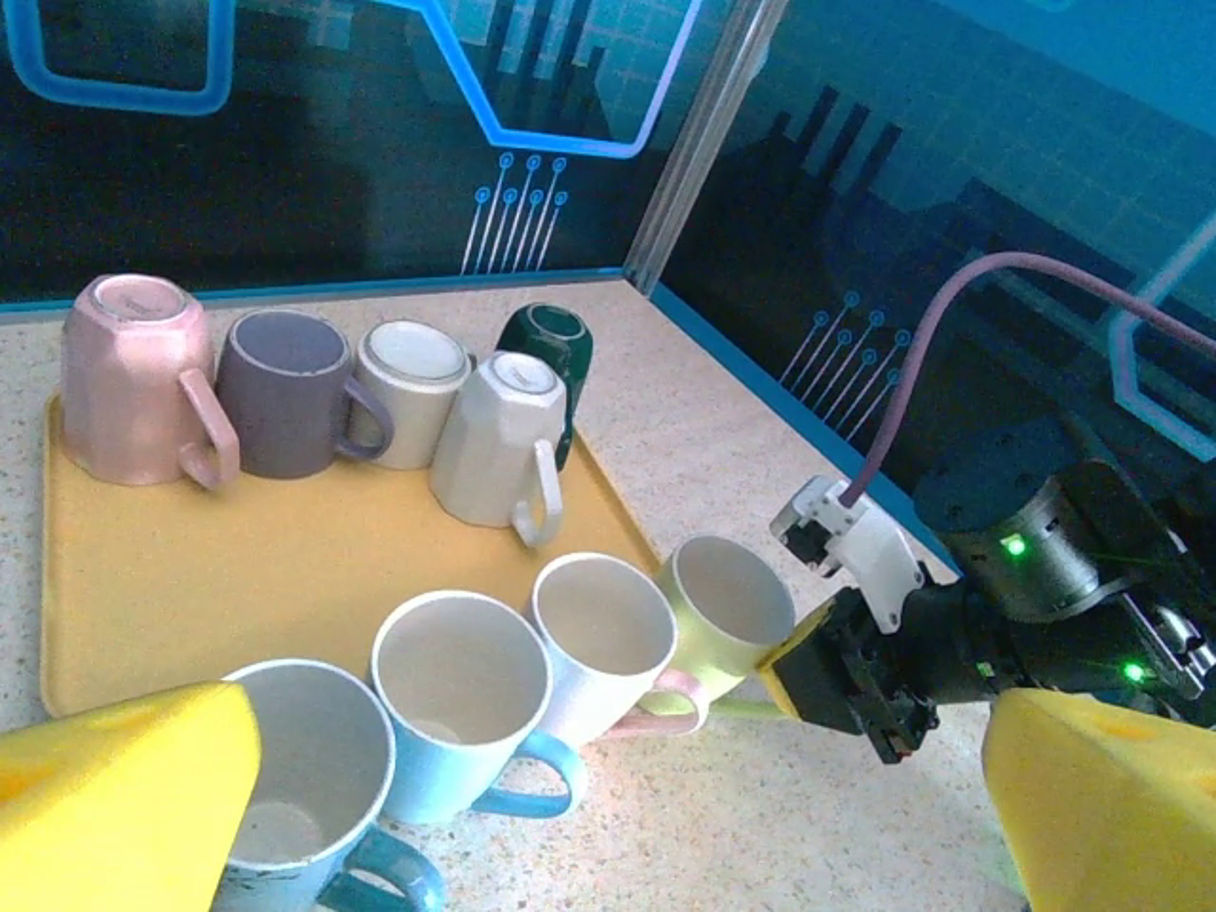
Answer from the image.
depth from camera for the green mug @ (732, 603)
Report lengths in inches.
Approximately 18.8 in
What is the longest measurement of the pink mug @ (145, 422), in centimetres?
Approximately 12.7 cm
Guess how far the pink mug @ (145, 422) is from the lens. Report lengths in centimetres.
Approximately 43.0 cm
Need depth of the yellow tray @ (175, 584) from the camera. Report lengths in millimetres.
Approximately 418 mm
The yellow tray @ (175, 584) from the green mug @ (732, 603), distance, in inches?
Approximately 13.1 in
